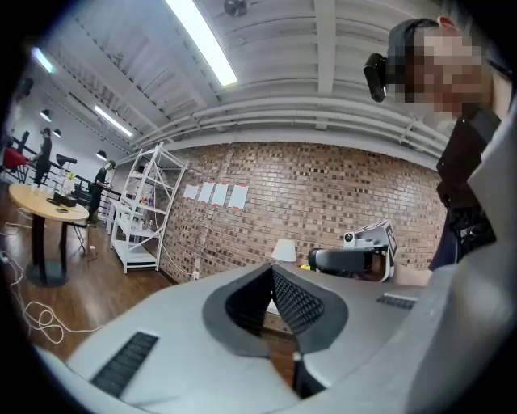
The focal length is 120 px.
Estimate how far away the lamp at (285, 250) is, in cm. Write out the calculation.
Real size ≈ 19.5 cm
Edge pixels: (273, 249), (296, 251)
Size in the image = sqrt((296 - 273)^2 + (251 - 249)^2) = 23 px
Depth = focal length * real size / size in the image = 120 * 19.5 / 23 = 101.7 cm
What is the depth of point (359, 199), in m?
1.143
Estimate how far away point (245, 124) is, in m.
1.873
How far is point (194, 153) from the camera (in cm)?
204.2
